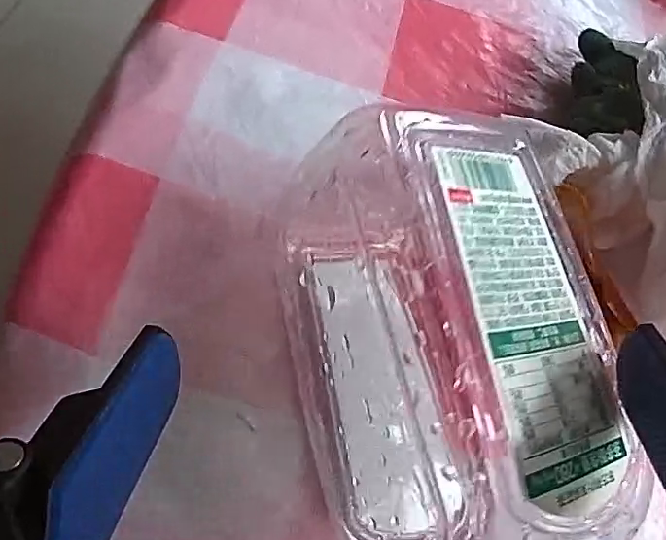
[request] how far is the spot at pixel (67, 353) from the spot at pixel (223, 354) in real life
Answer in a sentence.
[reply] The spot at pixel (223, 354) and the spot at pixel (67, 353) are 4.2 centimeters apart.
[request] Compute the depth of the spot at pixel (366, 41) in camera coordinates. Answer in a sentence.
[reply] The z-distance from the camera to the spot at pixel (366, 41) is 20.2 centimeters.
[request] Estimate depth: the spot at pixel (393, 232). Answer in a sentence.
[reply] Relative to the camera, the spot at pixel (393, 232) sits at a depth of 13.6 centimeters.
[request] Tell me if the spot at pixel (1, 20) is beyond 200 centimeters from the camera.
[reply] no
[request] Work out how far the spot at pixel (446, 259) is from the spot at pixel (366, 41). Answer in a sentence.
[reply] Measured in 3D, the distance from the spot at pixel (446, 259) to the spot at pixel (366, 41) is 11.1 centimeters.
